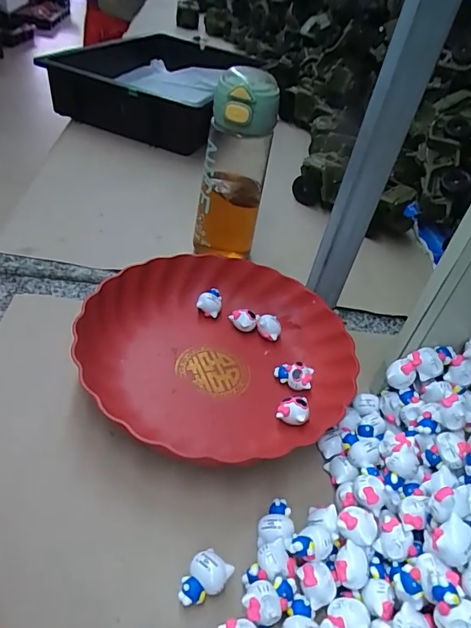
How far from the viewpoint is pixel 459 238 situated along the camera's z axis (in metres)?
0.334

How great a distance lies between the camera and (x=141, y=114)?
0.742 m

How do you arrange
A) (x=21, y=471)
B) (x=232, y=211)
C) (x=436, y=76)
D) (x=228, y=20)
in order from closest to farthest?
(x=21, y=471) → (x=232, y=211) → (x=436, y=76) → (x=228, y=20)

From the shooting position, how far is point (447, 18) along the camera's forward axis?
0.334 metres

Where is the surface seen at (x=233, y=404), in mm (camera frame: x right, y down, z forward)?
(-2, 81, 407)

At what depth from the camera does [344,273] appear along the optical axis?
1.557ft

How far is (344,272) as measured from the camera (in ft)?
1.557

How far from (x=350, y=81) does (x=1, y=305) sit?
2.900 ft

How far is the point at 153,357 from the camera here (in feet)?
1.404

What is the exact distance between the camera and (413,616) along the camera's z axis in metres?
0.265

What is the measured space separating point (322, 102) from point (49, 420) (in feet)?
3.111

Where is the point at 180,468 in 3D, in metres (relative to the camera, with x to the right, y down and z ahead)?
(-0.042, 0.118, 0.346)

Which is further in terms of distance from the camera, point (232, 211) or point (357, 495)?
point (232, 211)

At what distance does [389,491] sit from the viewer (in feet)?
1.064

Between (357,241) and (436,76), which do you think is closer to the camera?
(357,241)

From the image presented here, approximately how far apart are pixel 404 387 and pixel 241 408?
14.2 centimetres

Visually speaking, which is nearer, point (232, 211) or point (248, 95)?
point (248, 95)

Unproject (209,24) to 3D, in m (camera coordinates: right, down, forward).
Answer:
(-0.104, -1.184, 1.852)

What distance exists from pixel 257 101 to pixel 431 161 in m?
0.451

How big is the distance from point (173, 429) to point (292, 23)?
6.785ft

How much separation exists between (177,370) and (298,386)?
4.47 inches

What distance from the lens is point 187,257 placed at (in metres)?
0.492

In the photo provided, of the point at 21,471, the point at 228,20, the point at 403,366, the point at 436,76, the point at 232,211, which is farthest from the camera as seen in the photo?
the point at 228,20
